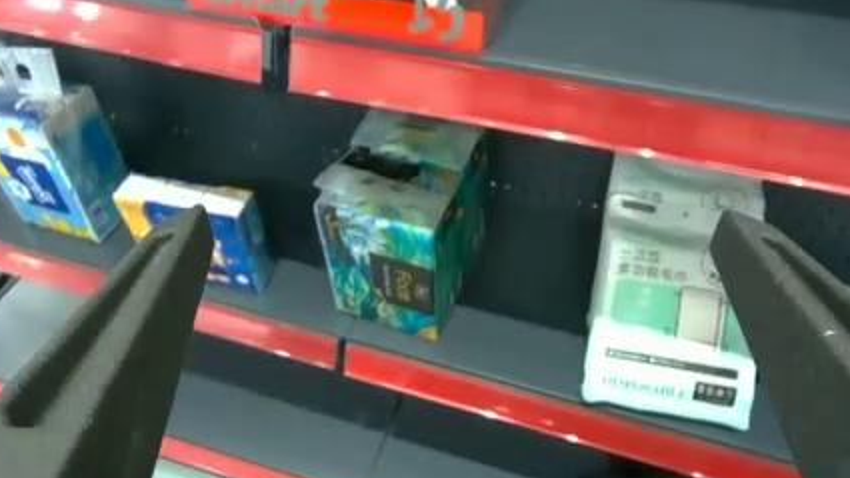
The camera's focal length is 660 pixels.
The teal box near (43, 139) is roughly 15 centimeters across.
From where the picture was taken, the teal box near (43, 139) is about 72 centimeters away.
